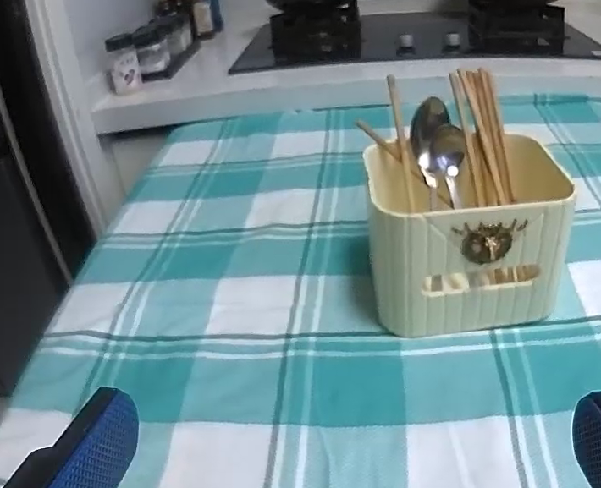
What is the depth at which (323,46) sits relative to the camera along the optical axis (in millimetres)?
981

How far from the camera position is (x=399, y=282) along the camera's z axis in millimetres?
395

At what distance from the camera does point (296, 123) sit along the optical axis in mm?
818

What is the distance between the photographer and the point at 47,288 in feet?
3.450

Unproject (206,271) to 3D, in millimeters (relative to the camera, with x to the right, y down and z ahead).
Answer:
(-98, 29, 537)

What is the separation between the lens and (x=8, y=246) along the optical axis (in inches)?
39.30

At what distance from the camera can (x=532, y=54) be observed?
2.801 feet

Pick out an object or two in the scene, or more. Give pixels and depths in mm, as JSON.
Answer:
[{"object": "teal checked cloth", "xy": [323, 430], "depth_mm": 364}]

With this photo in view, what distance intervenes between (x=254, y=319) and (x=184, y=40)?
33.03 inches

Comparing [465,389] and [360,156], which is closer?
[465,389]

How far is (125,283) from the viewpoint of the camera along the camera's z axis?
1.762 feet

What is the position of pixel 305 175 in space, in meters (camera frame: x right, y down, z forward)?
(0.006, -0.089, 0.680)

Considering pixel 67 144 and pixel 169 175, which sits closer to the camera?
pixel 169 175

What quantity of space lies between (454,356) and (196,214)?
0.368m

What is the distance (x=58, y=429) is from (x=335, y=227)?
0.353m

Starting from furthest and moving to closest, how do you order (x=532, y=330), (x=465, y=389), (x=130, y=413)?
(x=532, y=330), (x=465, y=389), (x=130, y=413)

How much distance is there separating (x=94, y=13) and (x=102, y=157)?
0.908 ft

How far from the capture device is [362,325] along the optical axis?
44.8 cm
